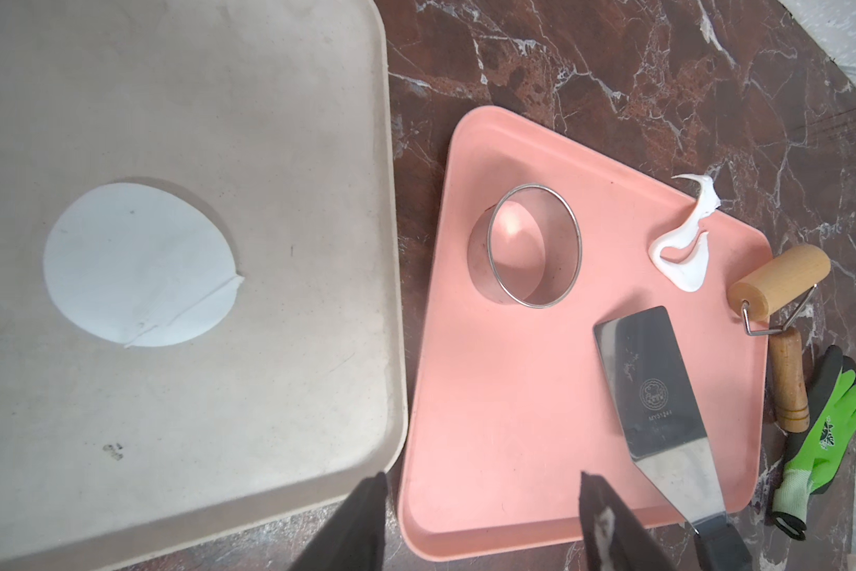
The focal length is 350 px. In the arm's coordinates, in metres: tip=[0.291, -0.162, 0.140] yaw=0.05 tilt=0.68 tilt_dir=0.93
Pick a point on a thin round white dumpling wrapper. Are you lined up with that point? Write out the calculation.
Thin round white dumpling wrapper: pixel (144, 280)
Where the gripper would land if lowered straight down: (382, 396)
Error right in the image ≈ -0.106 m
Error up in the image ≈ 0.059 m
Image right, in the arm's axes = (cos(yaw), sin(yaw)) = (cos(0.05), sin(0.05)) = (0.999, 0.050)
Image up, in the arm's axes = (-sin(yaw), cos(yaw)) = (-0.050, 0.999)
Move = error right × image right + error up × image up = -0.106 × (0.999, 0.050) + 0.059 × (-0.050, 0.999) = (-0.109, 0.054) m
Goal = tip + move = (0.291, -0.162) + (-0.109, 0.054) = (0.182, -0.108) m
Distance to move = √((-0.109)² + 0.054²) = 0.122 m
Lined up (within 0.02 m)? 0.122 ≥ 0.02, so no
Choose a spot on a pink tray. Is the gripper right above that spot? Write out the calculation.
Pink tray: pixel (513, 416)
Where the gripper would land if lowered straight down: (382, 396)
Error right in the image ≈ 0.090 m
Error up in the image ≈ -0.023 m
Image right, in the arm's axes = (cos(yaw), sin(yaw)) = (cos(0.05), sin(0.05)) = (0.999, 0.050)
Image up, in the arm's axes = (-sin(yaw), cos(yaw)) = (-0.050, 0.999)
Move = error right × image right + error up × image up = 0.090 × (0.999, 0.050) + (-0.023) × (-0.050, 0.999) = (0.091, -0.018) m
Goal = tip + move = (0.291, -0.162) + (0.091, -0.018) = (0.382, -0.180) m
Distance to move = √(0.091² + (-0.018)²) = 0.093 m
Lined up (within 0.02 m)? 0.093 ≥ 0.02, so no
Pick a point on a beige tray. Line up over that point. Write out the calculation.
Beige tray: pixel (209, 91)
Where the gripper would land if lowered straight down: (382, 396)
Error right in the image ≈ -0.084 m
Error up in the image ≈ 0.146 m
Image right, in the arm's axes = (cos(yaw), sin(yaw)) = (cos(0.05), sin(0.05)) = (0.999, 0.050)
Image up, in the arm's axes = (-sin(yaw), cos(yaw)) = (-0.050, 0.999)
Move = error right × image right + error up × image up = -0.084 × (0.999, 0.050) + 0.146 × (-0.050, 0.999) = (-0.091, 0.142) m
Goal = tip + move = (0.291, -0.162) + (-0.091, 0.142) = (0.200, -0.020) m
Distance to move = √((-0.091)² + 0.142²) = 0.169 m
Lined up before the move (within 0.02 m)? 0.169 ≥ 0.02, so no
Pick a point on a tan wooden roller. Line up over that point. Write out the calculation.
Tan wooden roller: pixel (771, 287)
Where the gripper would land if lowered straight down: (382, 396)
Error right in the image ≈ 0.352 m
Error up in the image ≈ 0.067 m
Image right, in the arm's axes = (cos(yaw), sin(yaw)) = (cos(0.05), sin(0.05)) = (0.999, 0.050)
Image up, in the arm's axes = (-sin(yaw), cos(yaw)) = (-0.050, 0.999)
Move = error right × image right + error up × image up = 0.352 × (0.999, 0.050) + 0.067 × (-0.050, 0.999) = (0.348, 0.085) m
Goal = tip + move = (0.291, -0.162) + (0.348, 0.085) = (0.639, -0.077) m
Distance to move = √(0.348² + 0.085²) = 0.358 m
Lined up before the move (within 0.02 m)? 0.358 ≥ 0.02, so no
